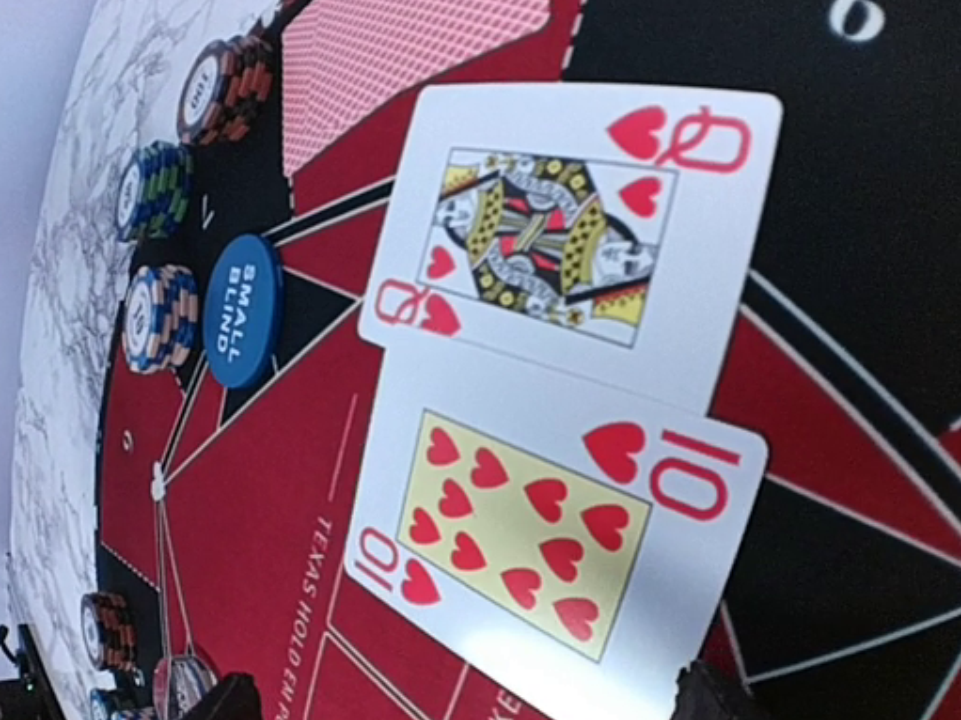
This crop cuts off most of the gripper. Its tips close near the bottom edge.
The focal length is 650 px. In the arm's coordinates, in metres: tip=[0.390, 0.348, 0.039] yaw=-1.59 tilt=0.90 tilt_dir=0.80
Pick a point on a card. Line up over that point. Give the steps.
Card: pixel (568, 224)
Spot straight below the gripper: (561, 667)
Offset right in the image: about 0.003 m
Offset up in the image: about 0.083 m
Image right, in the arm's axes = (cos(yaw), sin(yaw)) = (cos(-1.59), sin(-1.59)) = (-0.019, -1.000)
Image up, in the arm's axes = (-sin(yaw), cos(yaw)) = (1.000, -0.019)
Move = offset right * image right + offset up * image up = 0.003 * (-0.019, -1.000) + 0.083 * (1.000, -0.019) = (0.083, -0.005) m
Goal = tip + move = (0.390, 0.348) + (0.083, -0.005) = (0.473, 0.343) m
Distance to move = sqrt(0.083^2 + (-0.005)^2) = 0.083 m
Lined up before moving (within 0.02 m)? 0.083 >= 0.02, so no
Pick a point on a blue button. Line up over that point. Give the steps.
Blue button: pixel (243, 299)
Spot straight below the gripper: (561, 667)
Offset right in the image: about -0.111 m
Offset up in the image: about 0.087 m
Image right, in the arm's axes = (cos(yaw), sin(yaw)) = (cos(-1.59), sin(-1.59)) = (-0.019, -1.000)
Image up, in the arm's axes = (-sin(yaw), cos(yaw)) = (1.000, -0.019)
Move = offset right * image right + offset up * image up = -0.111 * (-0.019, -1.000) + 0.087 * (1.000, -0.019) = (0.089, 0.109) m
Goal = tip + move = (0.390, 0.348) + (0.089, 0.109) = (0.479, 0.457) m
Distance to move = sqrt(0.089^2 + 0.109^2) = 0.141 m
Lined up before moving (within 0.02 m)? 0.141 >= 0.02, so no
